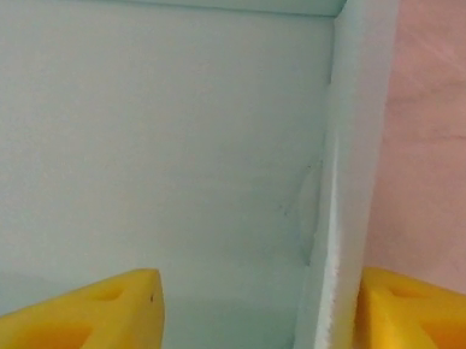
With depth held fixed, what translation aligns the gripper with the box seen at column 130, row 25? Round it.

left: 3 centimetres, then up: 4 centimetres

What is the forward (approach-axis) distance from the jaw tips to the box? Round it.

roughly 5 centimetres

